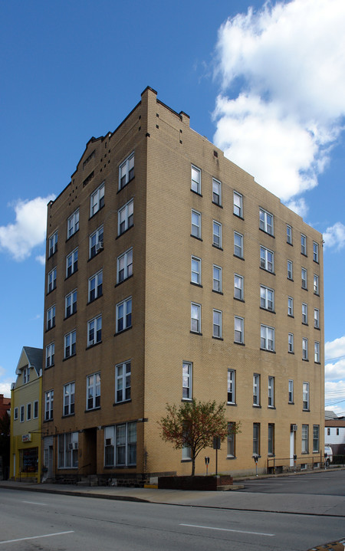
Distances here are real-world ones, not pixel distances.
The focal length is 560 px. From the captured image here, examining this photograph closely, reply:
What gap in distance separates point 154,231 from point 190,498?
556 inches

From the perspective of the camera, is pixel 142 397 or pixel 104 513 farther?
pixel 142 397

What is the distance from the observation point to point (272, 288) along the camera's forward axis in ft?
128

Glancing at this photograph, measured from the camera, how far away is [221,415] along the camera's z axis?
81.9 feet

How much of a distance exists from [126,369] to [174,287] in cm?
500

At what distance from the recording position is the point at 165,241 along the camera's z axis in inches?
1180

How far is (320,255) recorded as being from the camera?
46688 millimetres

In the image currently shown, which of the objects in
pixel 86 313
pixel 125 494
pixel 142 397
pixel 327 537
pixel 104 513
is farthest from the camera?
pixel 86 313

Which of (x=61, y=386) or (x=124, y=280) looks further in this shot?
(x=61, y=386)

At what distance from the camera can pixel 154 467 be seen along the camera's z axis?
2683 cm

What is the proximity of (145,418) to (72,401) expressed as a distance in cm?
1119

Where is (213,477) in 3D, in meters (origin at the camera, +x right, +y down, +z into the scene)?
(1.64, 8.08, 22.31)

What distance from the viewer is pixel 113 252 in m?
32.5

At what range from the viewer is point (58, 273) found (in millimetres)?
41844

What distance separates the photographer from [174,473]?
91.1 feet

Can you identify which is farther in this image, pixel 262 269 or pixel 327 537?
pixel 262 269

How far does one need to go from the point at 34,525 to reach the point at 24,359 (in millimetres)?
36870

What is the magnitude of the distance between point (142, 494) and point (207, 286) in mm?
13475

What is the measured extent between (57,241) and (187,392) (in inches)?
746

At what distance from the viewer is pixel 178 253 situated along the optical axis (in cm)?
3067

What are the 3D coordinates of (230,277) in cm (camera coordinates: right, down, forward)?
(358, 9, 3462)

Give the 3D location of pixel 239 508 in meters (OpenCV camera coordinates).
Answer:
(1.97, 6.86, 16.45)

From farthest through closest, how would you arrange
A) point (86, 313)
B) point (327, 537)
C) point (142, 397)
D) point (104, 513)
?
point (86, 313) > point (142, 397) > point (104, 513) > point (327, 537)
